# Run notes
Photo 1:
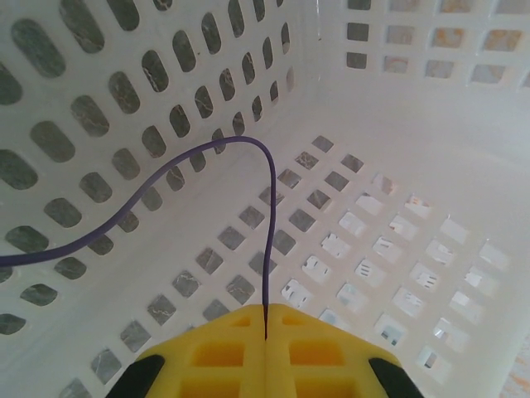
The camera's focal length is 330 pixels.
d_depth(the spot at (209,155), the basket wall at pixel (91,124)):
3.4 centimeters
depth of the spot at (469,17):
8.9 centimeters
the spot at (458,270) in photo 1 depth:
10.2 centimeters
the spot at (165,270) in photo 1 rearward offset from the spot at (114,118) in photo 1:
3.2 centimeters
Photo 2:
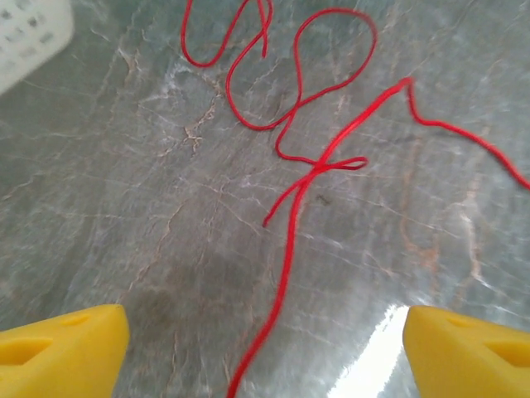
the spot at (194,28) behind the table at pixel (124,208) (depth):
2.7 centimeters
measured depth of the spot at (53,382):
6.4 centimeters
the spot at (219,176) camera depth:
16.3 centimeters
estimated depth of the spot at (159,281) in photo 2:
14.8 centimeters
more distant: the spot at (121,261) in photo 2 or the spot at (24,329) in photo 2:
the spot at (121,261) in photo 2
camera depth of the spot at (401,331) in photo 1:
9.8 centimeters
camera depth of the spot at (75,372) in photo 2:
7.1 centimeters
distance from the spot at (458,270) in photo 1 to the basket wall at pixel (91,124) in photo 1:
11.2 centimeters
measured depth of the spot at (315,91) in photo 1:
12.6 centimeters
